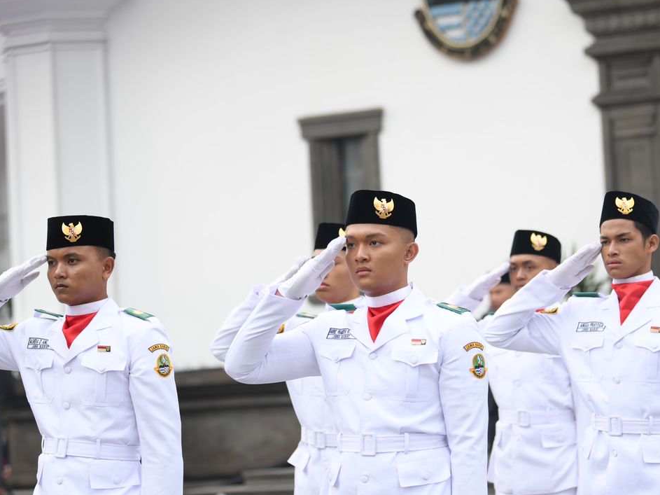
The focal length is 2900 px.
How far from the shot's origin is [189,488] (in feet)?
88.8

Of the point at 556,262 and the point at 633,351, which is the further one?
the point at 556,262

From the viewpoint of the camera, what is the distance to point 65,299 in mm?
10700

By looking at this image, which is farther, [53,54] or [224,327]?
[53,54]

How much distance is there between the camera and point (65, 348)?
34.5ft

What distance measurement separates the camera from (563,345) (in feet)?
38.5

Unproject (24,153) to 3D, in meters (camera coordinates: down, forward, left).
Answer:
(-0.96, 29.69, 3.12)

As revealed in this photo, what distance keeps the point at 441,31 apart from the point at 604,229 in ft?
50.1

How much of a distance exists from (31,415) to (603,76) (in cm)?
712

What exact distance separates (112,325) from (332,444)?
2571mm

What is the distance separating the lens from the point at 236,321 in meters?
11.2

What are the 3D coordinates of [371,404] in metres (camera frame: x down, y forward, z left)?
(0.52, 9.58, -0.14)

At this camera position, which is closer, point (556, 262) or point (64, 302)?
point (64, 302)

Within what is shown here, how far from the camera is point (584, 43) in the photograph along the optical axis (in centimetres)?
2544

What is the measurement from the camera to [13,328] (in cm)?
1108

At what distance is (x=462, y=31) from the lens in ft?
87.1

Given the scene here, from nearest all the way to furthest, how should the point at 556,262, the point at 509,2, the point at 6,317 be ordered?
1. the point at 556,262
2. the point at 509,2
3. the point at 6,317

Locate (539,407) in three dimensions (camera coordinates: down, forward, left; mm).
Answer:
(811, 14649, -1059)

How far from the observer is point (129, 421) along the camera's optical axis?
1041 cm

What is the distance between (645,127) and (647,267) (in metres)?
13.3

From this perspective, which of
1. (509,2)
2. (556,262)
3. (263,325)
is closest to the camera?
(263,325)

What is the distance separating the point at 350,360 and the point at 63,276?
128 cm

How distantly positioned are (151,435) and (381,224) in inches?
45.8
